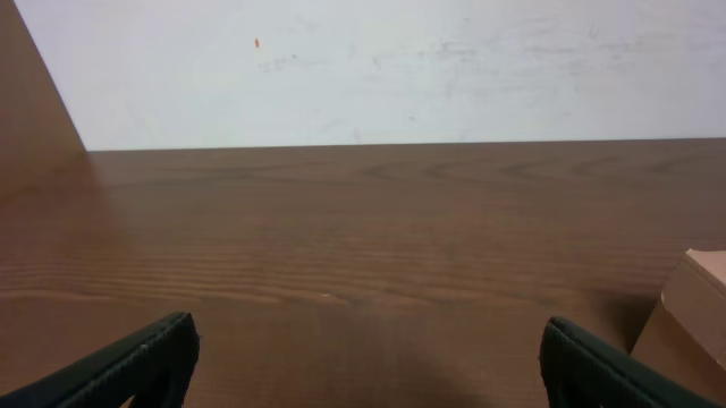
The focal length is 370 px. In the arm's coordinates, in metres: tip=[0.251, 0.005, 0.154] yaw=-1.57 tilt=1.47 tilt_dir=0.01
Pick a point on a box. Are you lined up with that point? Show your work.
Box: pixel (682, 340)
Going straight down, the gripper lands: below the image
Gap right in the image ≈ 0.185 m
Gap up in the image ≈ 0.082 m
Image right, in the arm's axes = (cos(yaw), sin(yaw)) = (cos(-1.57), sin(-1.57)) = (0.001, -1.000)
Image up, in the arm's axes = (-sin(yaw), cos(yaw)) = (1.000, 0.001)
Move = gap right × image right + gap up × image up = 0.185 × (0.001, -1.000) + 0.082 × (1.000, 0.001) = (0.082, -0.185) m
Goal = tip + move = (0.251, 0.005) + (0.082, -0.185) = (0.333, -0.180) m
Distance to move = √(0.082² + (-0.185)²) = 0.202 m
Lined up (within 0.02 m)? 0.202 ≥ 0.02, so no
